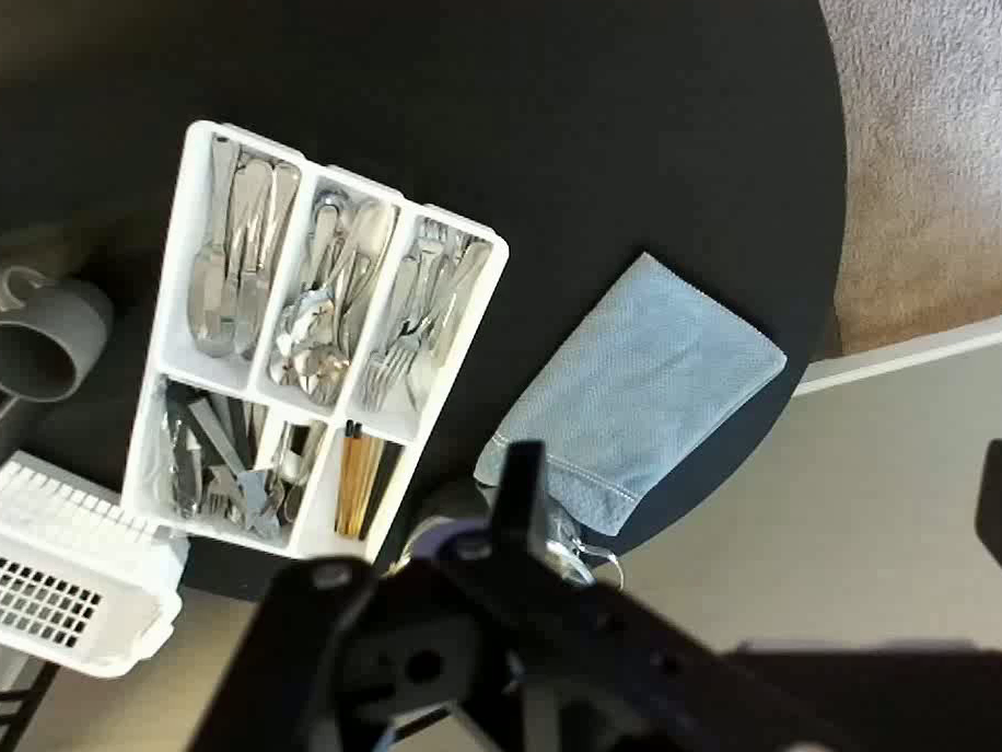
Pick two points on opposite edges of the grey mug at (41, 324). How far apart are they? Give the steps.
Physical span ≈ 11.2 cm
Edges: (22, 397), (54, 281)
Span in the image = sqrt((54 - 22)^2 + (397 - 281)^2) = 120 px
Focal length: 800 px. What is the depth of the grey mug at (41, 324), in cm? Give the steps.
Depth = focal length * physical span / span in the image = 800 * 11.2 / 120 = 74.7 cm
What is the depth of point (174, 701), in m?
1.47
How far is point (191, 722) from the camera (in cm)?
142.3
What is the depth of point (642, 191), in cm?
78.4
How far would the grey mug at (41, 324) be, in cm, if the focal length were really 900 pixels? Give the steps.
Depth = focal length * physical span / span in the image = 900 * 11.2 / 120 = 84.0 cm
